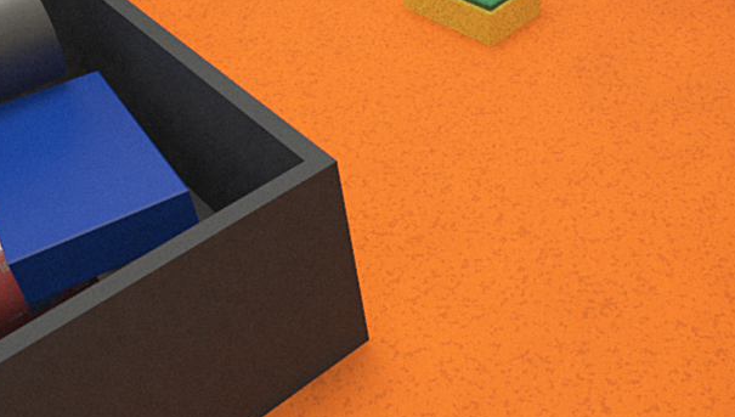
Q1. Say whether the box at (73, 185) is located less than 850 millimetres from the camera that shot this.
A1. Yes

Q2. Taking depth into account, what's the distance between the point at (407, 192) and the box at (73, 185)? (Unit: millimetres) Roughly is fine. Spell it out.
A2. One hundred ninety-five millimetres

Q3. What's the distance from my viewpoint to the point at (365, 282)? (Unit: millimetres) Roughly is fine. Spell it out.
A3. Four hundred fifty-nine millimetres

Q4. Please give distance of the point at (710, 330) from the point at (241, 124). (Unit: millimetres) Roughly is fine. Spell it out.
A4. Two hundred forty-six millimetres

